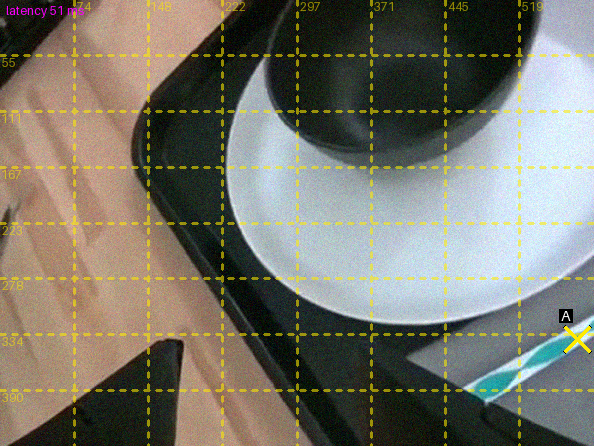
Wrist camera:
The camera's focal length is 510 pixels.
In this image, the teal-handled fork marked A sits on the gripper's right.
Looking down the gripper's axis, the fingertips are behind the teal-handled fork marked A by 14.0cm.
